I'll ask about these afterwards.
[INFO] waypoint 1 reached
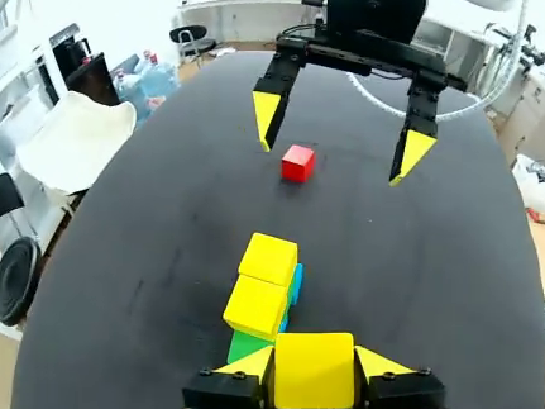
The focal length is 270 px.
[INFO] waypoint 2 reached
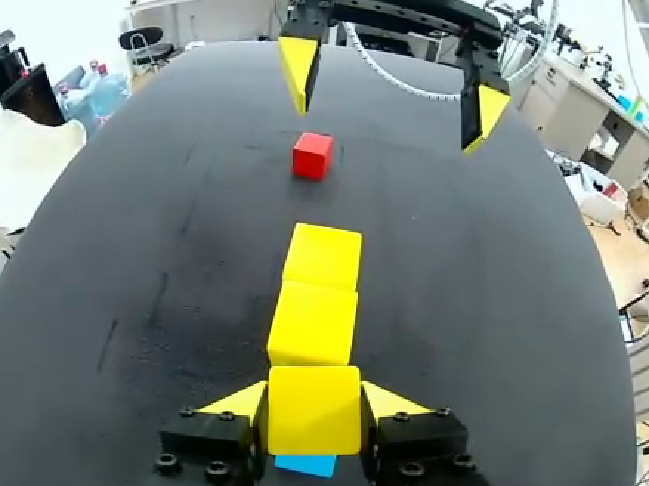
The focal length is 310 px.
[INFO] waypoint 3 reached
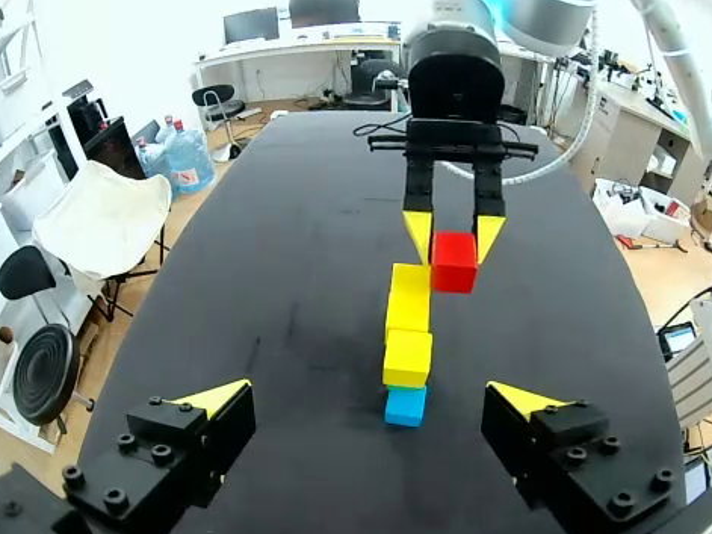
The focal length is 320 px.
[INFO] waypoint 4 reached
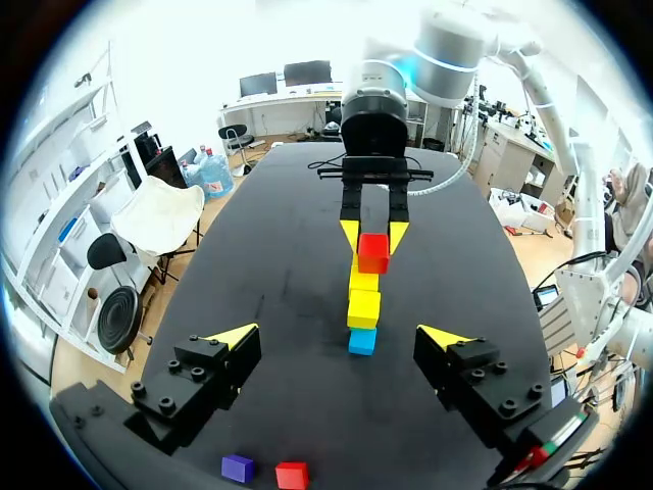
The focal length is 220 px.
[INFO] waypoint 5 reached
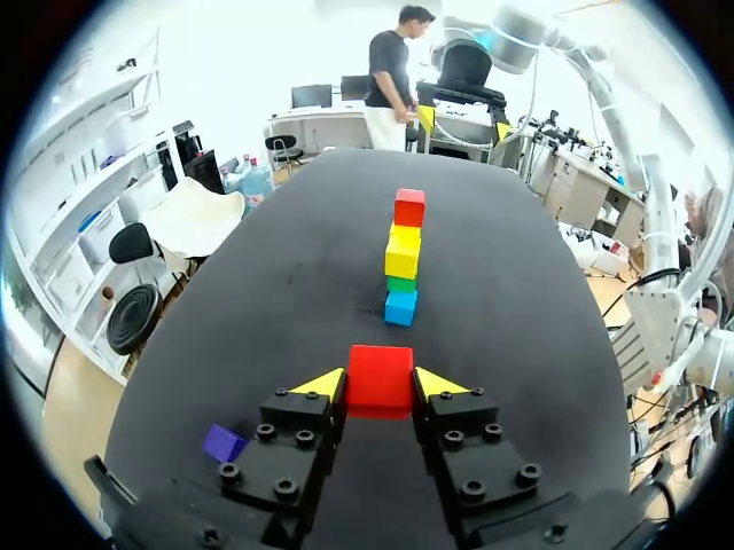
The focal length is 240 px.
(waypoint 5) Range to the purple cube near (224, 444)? approximately 13.9 centimetres
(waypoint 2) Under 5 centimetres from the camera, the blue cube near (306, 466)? no
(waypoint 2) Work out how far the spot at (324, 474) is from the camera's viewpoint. approximately 12.6 centimetres
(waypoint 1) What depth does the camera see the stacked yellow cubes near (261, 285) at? approximately 15.8 centimetres
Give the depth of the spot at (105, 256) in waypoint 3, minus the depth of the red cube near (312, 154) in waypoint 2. 65.0 centimetres
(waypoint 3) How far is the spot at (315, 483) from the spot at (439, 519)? approximately 10.8 centimetres
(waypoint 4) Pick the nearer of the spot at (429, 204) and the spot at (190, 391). the spot at (190, 391)
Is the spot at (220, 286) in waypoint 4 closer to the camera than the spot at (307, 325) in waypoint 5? no
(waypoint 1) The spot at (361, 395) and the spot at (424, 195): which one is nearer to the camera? the spot at (361, 395)
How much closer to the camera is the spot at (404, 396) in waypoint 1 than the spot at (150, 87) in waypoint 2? 36.5 centimetres
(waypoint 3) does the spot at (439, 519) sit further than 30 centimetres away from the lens no
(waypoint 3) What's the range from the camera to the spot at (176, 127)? approximately 168.4 centimetres
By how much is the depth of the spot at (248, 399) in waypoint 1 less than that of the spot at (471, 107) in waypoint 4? 156.1 centimetres
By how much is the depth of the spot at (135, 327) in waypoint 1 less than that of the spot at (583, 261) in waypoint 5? 123.9 centimetres
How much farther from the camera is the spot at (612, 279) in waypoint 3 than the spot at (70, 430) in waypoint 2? 20.9 centimetres
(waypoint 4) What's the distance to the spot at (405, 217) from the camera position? approximately 22.0 centimetres
